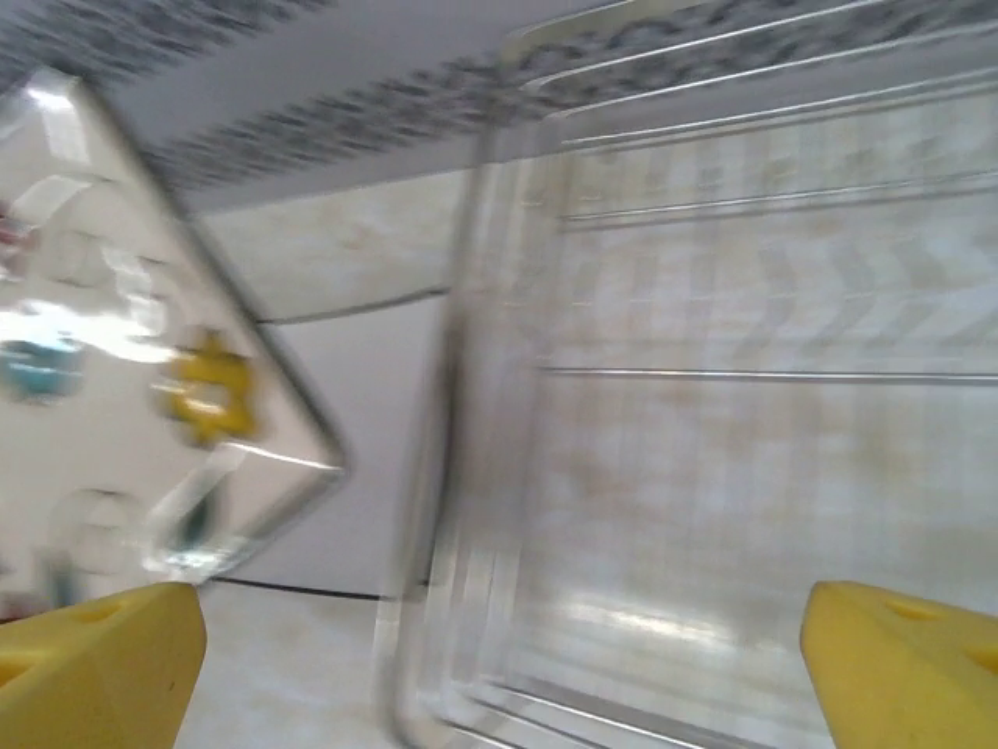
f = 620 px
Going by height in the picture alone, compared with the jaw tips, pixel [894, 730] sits lower.
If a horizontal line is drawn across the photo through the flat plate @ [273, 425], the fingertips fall below it.
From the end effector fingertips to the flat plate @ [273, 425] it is 16.4 cm.
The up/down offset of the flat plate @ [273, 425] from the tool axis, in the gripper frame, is 4.3 cm down.
